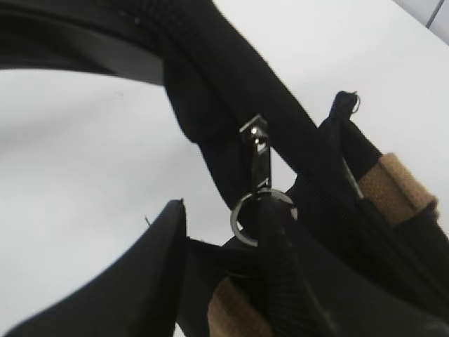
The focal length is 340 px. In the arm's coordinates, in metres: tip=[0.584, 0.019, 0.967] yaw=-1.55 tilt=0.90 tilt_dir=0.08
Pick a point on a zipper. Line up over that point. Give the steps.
Zipper: at (261, 158)
Spot straight below the gripper: (235, 291)
Error right in the picture: about 0.013 m
Error up in the picture: about 0.015 m
Picture right, in the arm's axes = (cos(yaw), sin(yaw)) = (cos(-1.55), sin(-1.55)) = (0.021, -1.000)
Picture up, in the arm's axes = (-sin(yaw), cos(yaw)) = (1.000, 0.021)
Move = error right * picture right + error up * picture up = 0.013 * (0.021, -1.000) + 0.015 * (1.000, 0.021) = (0.015, -0.013) m
Goal = tip + move = (0.584, 0.019) + (0.015, -0.013) = (0.599, 0.006) m
Length of the move = sqrt(0.015^2 + (-0.013)^2) = 0.01985 m
Lined up to begin with (within 0.02 m)? 0.01985 < 0.02, so yes
